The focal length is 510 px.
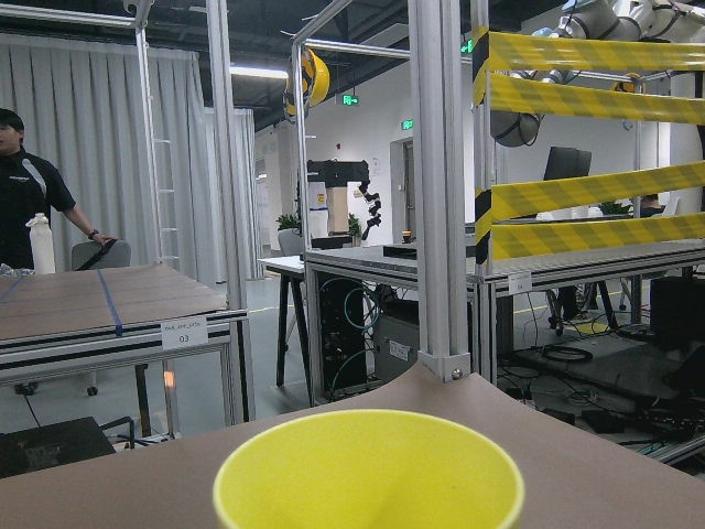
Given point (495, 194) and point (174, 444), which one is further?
point (495, 194)

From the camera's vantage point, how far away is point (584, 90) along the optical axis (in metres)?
1.443

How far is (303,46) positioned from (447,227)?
1942 millimetres

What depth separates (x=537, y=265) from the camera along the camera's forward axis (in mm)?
1408

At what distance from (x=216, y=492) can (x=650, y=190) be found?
178.2 cm

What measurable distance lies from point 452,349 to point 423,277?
0.074m

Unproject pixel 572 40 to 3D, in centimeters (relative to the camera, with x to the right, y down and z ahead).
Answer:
(60.6, -62.5, 140.9)

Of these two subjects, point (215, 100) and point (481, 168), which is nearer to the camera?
point (215, 100)

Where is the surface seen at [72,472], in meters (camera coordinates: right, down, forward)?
(-0.192, 0.141, 0.349)

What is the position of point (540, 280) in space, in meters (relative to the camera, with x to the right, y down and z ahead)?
(0.499, 0.037, 1.359)

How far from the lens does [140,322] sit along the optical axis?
0.924 m

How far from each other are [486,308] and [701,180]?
3.347 ft

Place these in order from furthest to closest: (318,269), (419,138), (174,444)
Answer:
1. (318,269)
2. (419,138)
3. (174,444)

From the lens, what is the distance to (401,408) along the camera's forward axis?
1.423ft

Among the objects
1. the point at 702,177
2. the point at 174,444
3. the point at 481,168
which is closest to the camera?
the point at 174,444

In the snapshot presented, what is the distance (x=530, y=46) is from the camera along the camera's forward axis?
1.341 meters

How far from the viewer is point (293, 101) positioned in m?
2.253

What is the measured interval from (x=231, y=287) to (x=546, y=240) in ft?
2.898

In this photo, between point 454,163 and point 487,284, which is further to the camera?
point 487,284

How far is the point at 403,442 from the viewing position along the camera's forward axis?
184 mm

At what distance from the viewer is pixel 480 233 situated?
1300 millimetres

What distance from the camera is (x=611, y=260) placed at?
1.462m

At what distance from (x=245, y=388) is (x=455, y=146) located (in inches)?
28.59
